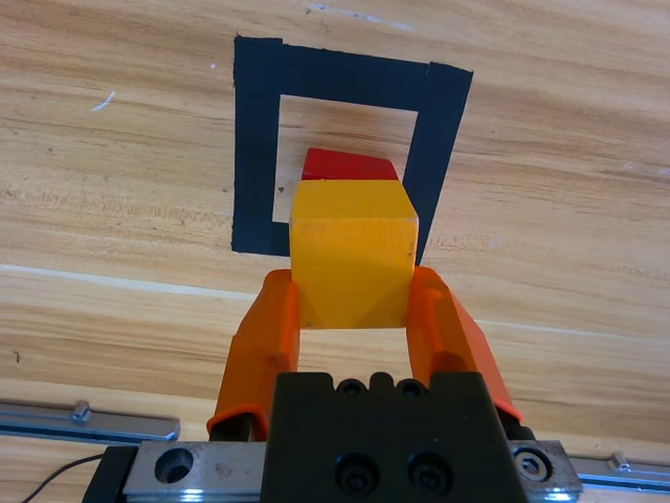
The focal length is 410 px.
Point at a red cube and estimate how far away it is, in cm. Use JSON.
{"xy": [350, 163], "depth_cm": 18.5}
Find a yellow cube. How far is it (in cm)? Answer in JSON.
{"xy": [352, 256], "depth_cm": 13.0}
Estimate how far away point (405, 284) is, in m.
0.135
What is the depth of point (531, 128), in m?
0.187
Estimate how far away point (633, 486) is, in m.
0.298
